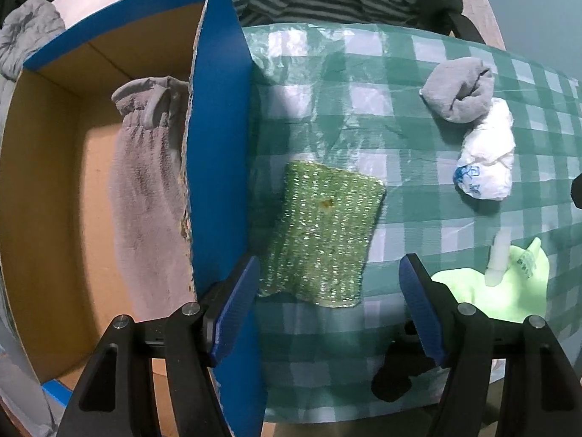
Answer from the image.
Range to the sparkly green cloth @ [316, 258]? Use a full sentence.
The depth of the sparkly green cloth @ [316, 258] is 18.2 cm.

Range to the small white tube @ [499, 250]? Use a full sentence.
The depth of the small white tube @ [499, 250] is 19.2 cm.

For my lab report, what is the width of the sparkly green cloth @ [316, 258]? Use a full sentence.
Measured across, the sparkly green cloth @ [316, 258] comes to 6.9 cm.

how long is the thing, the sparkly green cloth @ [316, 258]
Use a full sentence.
The object referred to as the sparkly green cloth @ [316, 258] is roughly 10.5 cm long.

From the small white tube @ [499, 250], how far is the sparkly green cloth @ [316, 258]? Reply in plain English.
Straight-line distance, the small white tube @ [499, 250] to the sparkly green cloth @ [316, 258]: 16.3 cm.

